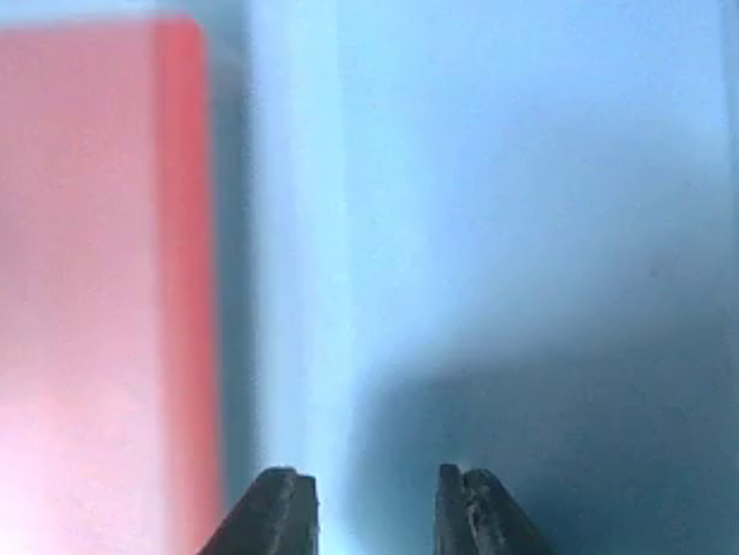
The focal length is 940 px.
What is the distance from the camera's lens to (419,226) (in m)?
0.099

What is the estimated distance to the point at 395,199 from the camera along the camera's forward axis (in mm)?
100

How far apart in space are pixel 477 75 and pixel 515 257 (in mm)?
19

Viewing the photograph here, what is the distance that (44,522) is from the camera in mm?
114

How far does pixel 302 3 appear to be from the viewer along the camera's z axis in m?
0.105

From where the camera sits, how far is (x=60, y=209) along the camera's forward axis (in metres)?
0.111

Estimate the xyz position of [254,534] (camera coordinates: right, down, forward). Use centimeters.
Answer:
(-0.9, 2.1, 7.9)

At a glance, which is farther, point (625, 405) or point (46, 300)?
point (46, 300)

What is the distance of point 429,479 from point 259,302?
0.027 metres

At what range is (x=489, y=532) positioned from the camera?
0.261 ft

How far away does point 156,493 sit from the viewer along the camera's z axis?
0.110 meters

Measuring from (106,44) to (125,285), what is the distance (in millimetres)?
29

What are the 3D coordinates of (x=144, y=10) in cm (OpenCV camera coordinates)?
(-2.7, -3.1, 10.7)

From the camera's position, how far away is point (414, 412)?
10.0cm

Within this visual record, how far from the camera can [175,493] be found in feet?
0.360

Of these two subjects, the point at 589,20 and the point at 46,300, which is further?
the point at 46,300

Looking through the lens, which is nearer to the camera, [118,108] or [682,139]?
[682,139]

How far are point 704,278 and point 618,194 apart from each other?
1.1cm

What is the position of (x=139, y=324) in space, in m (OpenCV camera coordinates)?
(-0.027, 0.005, 0.109)

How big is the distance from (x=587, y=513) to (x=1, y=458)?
6.9 centimetres
